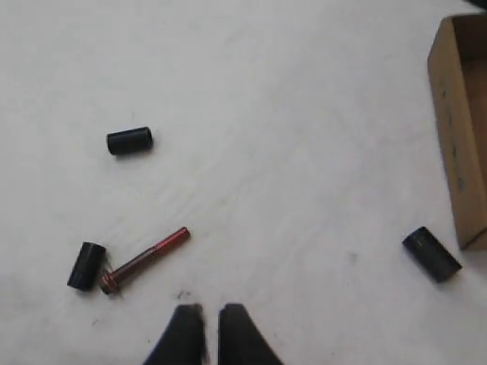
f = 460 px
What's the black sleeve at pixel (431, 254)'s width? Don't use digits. Two centimetres
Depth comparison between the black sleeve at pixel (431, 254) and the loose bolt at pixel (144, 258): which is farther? The loose bolt
